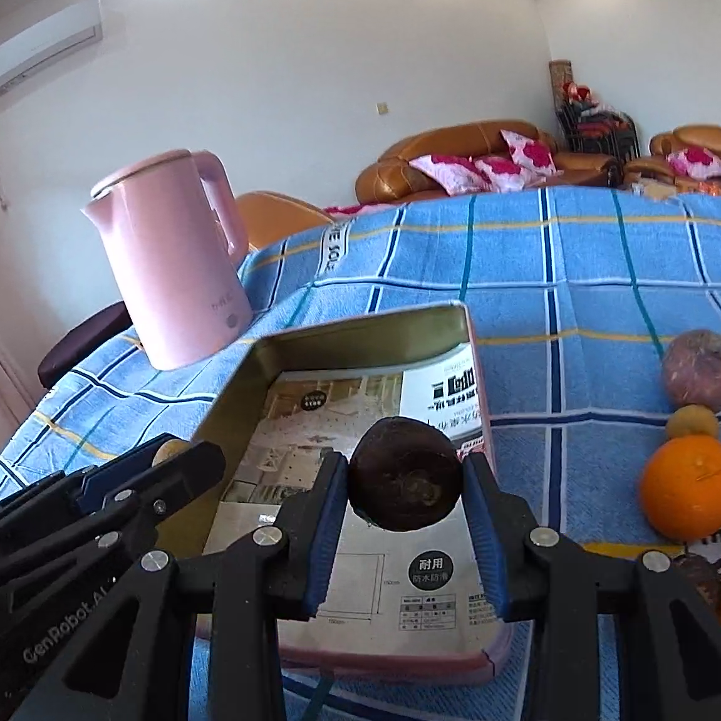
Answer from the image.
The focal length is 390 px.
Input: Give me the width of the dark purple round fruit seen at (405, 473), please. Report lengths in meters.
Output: roughly 0.036 m
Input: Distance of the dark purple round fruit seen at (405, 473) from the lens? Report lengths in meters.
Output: Roughly 0.113 m from the viewpoint.
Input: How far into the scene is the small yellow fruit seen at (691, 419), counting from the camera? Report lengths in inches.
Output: The small yellow fruit seen at (691, 419) sits about 5.8 in away.
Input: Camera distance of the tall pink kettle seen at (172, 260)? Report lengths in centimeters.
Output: It's 31.8 cm away.
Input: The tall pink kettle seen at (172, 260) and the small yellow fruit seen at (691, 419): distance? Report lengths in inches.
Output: I'd say 16.6 in.
